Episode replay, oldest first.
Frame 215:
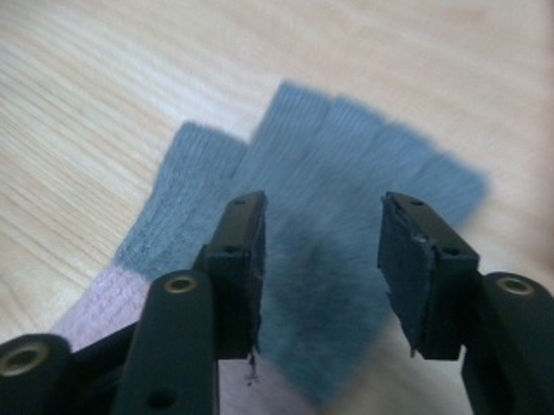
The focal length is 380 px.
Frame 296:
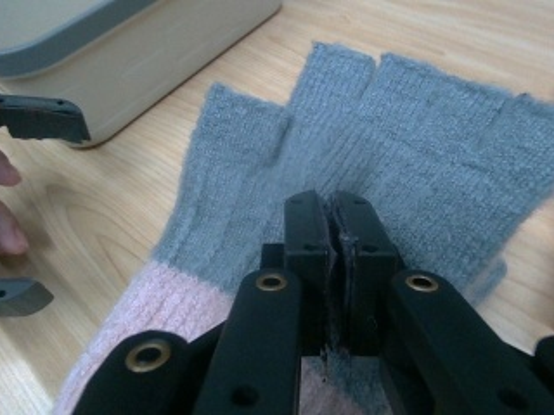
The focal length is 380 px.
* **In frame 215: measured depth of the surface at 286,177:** 14.7 cm
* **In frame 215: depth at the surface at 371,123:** 16.2 cm
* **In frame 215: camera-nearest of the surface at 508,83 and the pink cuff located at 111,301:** the pink cuff located at 111,301
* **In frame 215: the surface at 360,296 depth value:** 11.7 cm
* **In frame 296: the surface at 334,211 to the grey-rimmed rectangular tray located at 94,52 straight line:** 21.8 cm
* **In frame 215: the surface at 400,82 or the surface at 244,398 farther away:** the surface at 400,82
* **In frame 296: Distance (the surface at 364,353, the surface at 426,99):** 9.0 cm
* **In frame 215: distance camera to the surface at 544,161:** 15.2 cm
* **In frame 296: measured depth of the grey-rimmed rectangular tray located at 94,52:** 24.3 cm
